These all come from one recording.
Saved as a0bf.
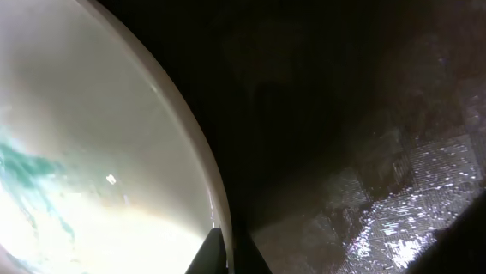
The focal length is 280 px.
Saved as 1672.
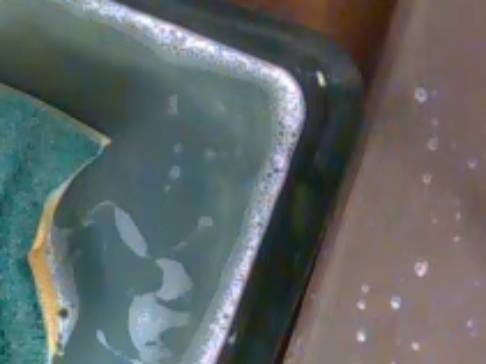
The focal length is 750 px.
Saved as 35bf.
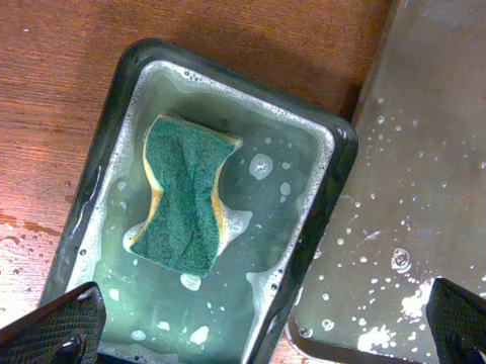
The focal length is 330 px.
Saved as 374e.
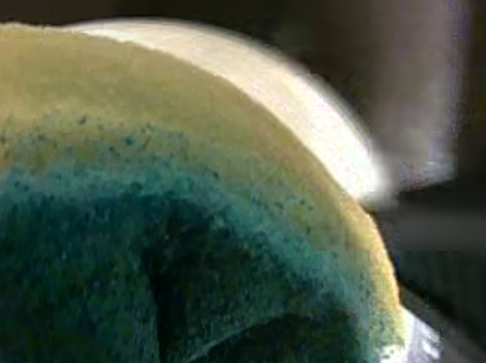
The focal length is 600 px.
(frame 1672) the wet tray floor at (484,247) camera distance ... 32.5cm
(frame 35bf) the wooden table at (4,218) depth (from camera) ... 28.4cm
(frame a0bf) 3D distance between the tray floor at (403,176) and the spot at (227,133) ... 5.1cm
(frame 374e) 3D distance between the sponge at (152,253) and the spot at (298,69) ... 12.0cm
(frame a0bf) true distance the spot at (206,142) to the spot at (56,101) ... 5.8cm
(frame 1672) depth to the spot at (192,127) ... 28.2cm
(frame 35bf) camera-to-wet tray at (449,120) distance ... 29.7cm
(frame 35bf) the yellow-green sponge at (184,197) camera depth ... 25.8cm
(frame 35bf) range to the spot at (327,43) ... 28.2cm
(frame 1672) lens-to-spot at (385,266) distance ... 31.2cm
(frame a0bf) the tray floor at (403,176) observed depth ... 7.7cm
